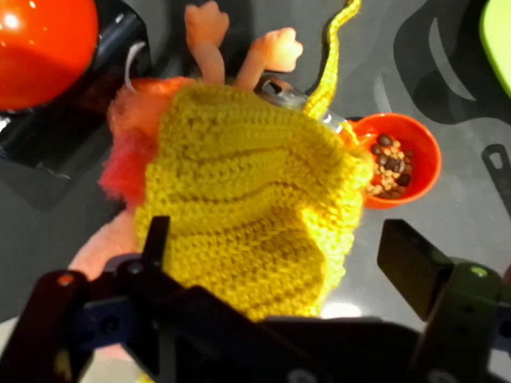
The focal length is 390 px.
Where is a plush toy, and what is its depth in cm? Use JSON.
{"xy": [228, 163], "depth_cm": 19.4}
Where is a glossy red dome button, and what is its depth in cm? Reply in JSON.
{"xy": [5, 49], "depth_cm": 18.5}
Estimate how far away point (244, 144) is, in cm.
19.8
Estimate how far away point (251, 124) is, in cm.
19.8
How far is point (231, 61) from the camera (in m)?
0.29
